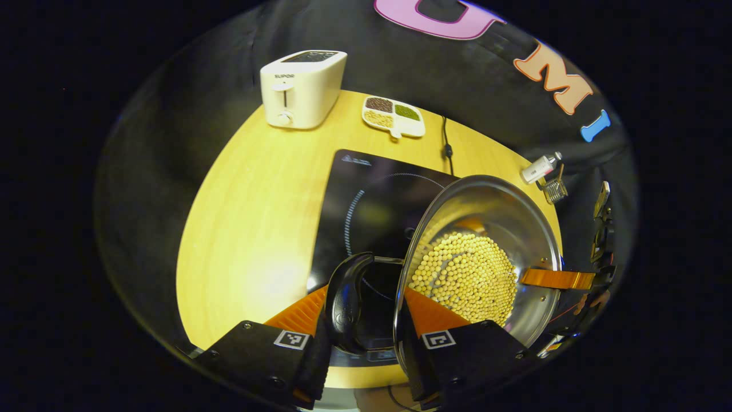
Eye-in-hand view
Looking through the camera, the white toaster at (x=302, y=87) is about 226 mm away.
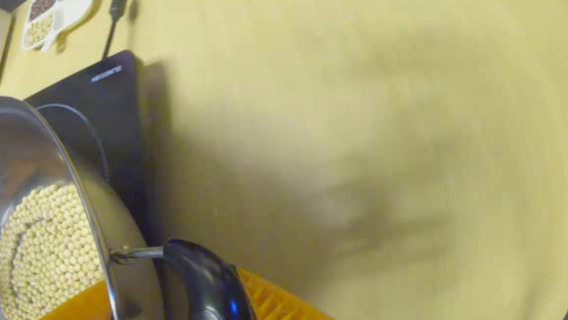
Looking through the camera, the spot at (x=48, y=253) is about 170 mm away.
